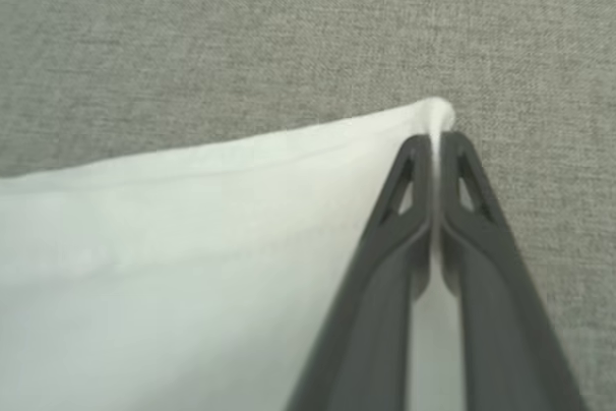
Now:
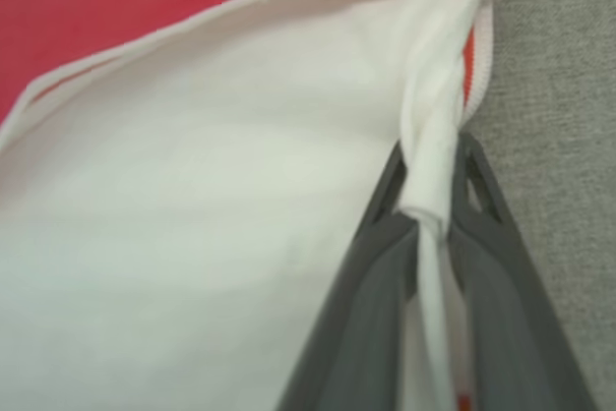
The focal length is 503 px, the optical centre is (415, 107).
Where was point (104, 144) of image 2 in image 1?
out of view
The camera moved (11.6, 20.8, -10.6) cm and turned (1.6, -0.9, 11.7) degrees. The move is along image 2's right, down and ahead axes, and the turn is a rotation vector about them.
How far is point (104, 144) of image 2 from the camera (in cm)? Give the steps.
Same point in image 1: out of view, so can't triangulate
Estimated depth ≈ 12.8 cm
